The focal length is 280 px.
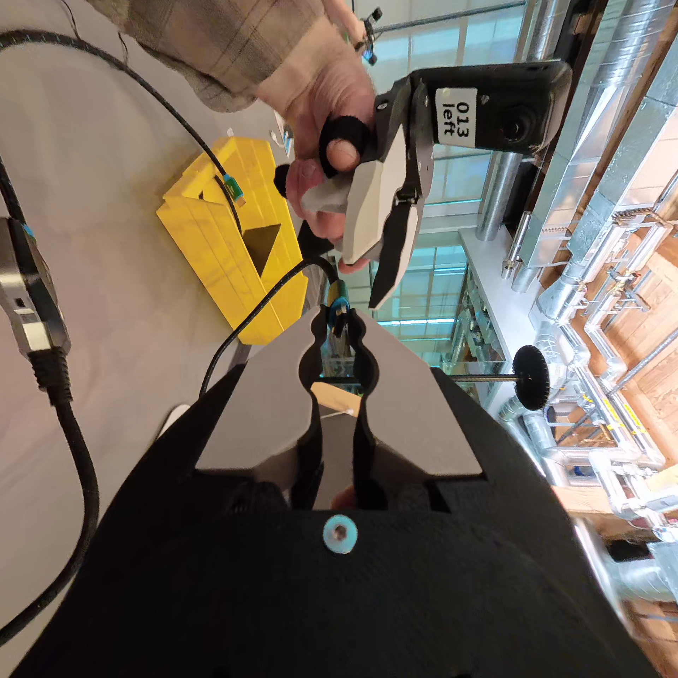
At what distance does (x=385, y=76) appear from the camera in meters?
3.936

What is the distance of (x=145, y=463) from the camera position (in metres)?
0.064

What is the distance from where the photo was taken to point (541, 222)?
311.1 cm

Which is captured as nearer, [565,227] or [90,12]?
[90,12]

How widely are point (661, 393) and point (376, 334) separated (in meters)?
3.829

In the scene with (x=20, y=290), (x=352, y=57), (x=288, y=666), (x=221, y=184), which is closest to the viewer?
(x=288, y=666)

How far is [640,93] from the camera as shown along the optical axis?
8.022ft

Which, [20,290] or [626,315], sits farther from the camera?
[626,315]

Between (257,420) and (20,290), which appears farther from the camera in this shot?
(20,290)

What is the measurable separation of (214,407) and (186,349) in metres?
0.368

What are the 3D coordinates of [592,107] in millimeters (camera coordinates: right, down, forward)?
(2077, -1895, 2332)

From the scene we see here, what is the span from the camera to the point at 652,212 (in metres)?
2.193

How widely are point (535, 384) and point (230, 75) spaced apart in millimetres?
2015

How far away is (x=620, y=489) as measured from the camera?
79.55 inches

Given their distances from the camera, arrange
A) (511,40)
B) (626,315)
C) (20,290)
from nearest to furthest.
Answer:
(20,290) < (626,315) < (511,40)

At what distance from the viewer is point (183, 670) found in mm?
36

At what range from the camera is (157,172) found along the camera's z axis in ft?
1.177

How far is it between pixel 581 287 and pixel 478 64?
3366 mm

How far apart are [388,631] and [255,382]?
64 millimetres

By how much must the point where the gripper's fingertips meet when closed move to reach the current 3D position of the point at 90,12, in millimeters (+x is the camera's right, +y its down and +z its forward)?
(-244, -306, 126)

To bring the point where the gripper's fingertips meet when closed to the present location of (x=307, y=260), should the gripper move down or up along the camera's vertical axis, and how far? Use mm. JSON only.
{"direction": "up", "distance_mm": 47}

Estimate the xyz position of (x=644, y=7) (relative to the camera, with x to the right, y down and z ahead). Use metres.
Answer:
(2.069, -2.241, 1.923)

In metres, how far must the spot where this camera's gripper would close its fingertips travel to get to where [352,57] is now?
0.187

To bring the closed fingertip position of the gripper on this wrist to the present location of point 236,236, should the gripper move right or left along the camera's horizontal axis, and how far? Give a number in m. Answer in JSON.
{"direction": "left", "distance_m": 0.129}

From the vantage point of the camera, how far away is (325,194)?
0.173 m

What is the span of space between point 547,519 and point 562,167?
3.792 meters

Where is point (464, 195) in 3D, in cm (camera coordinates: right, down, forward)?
(219.9, -252.1, 498.3)
